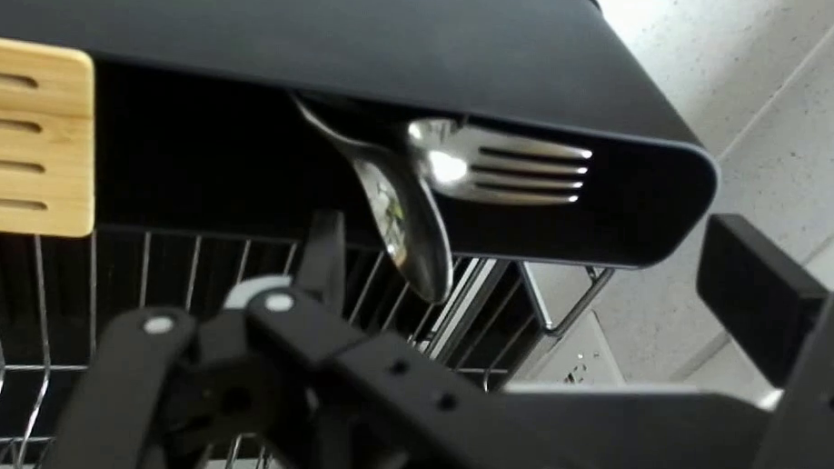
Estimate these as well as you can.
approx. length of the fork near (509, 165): 54 mm.
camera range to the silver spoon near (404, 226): 207 mm.
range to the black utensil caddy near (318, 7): 204 mm.
